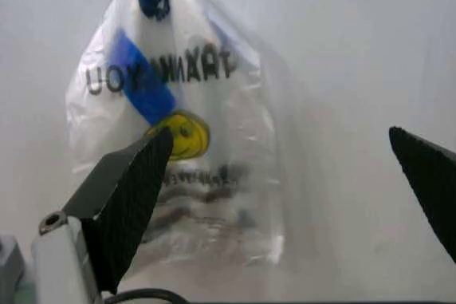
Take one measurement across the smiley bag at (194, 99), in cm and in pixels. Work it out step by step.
Actual span ≈ 29.1 cm
Edge pixels: (67, 114), (264, 92)
Apparent span = √((264 − 67)² + (114 − 92)²) = 198 px
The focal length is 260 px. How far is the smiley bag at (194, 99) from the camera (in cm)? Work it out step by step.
Depth = focal length × actual span / apparent span = 260 × 29.1 / 198 = 38.2 cm
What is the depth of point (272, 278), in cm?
48.9
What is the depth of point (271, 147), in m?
0.38
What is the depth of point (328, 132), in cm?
41.6
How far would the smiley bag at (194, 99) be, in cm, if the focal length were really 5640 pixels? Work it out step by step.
Depth = focal length × actual span / apparent span = 5640 × 29.1 / 198 = 828.9 cm
